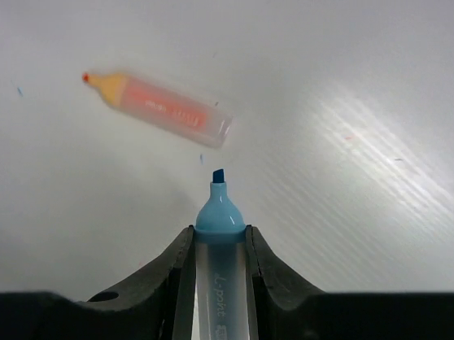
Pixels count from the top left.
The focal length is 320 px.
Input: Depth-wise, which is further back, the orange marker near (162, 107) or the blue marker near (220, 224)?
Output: The orange marker.
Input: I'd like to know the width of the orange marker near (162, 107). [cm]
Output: 2.3 centimetres.
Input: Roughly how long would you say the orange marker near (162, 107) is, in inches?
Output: 4.0 inches.
